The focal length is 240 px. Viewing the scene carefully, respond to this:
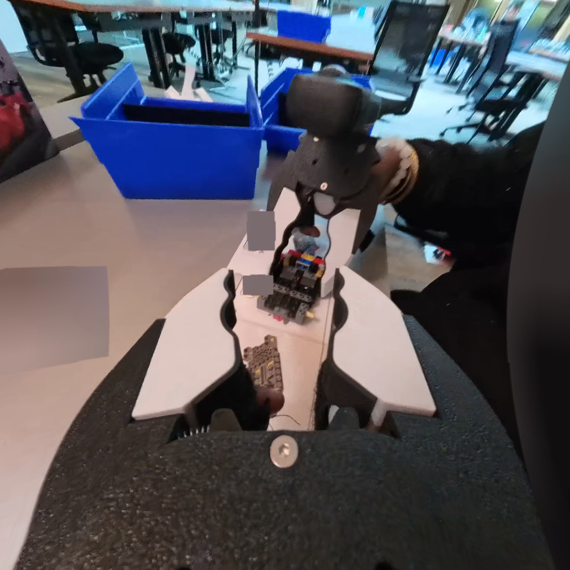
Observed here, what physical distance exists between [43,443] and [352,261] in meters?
0.32

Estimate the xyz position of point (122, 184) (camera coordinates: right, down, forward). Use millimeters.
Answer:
(-220, -136, 323)

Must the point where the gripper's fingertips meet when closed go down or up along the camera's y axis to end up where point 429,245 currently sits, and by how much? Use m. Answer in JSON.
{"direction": "up", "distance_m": 0.239}

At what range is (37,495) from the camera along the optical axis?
0.14m

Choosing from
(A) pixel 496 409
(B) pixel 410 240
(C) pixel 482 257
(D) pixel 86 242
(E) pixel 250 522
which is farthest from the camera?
(B) pixel 410 240

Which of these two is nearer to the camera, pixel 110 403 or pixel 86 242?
pixel 110 403

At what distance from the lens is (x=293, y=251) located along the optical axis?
11.24 inches

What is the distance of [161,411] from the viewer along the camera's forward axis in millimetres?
61

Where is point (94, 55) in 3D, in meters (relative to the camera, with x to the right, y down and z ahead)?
(-1.557, -1.877, 1.952)

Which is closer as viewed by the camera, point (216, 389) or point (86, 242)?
point (216, 389)

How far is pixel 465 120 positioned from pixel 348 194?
4568 millimetres

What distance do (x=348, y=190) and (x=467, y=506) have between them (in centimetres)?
21.2

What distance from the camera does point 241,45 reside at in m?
4.24

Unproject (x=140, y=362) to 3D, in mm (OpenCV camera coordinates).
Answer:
(-45, 24, 74)

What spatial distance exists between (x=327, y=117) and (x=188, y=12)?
3722 mm

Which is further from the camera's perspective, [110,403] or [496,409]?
[496,409]

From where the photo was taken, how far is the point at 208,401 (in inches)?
2.57

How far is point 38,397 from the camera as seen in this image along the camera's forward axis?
17.4 cm

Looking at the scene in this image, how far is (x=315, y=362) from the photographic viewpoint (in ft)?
0.69

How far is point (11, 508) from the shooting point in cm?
13.7

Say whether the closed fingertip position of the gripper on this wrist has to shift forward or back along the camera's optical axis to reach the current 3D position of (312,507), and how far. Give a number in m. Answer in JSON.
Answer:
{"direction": "back", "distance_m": 0.102}

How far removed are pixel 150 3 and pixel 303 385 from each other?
128.21 inches

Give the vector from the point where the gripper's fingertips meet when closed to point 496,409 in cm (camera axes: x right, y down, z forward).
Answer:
(17.5, 11.1, 5.3)

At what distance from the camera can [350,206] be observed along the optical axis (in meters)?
0.22

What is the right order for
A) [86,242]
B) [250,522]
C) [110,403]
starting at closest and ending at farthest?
[250,522] → [110,403] → [86,242]

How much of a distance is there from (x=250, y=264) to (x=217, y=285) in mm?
175

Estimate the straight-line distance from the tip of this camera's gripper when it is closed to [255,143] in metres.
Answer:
0.24
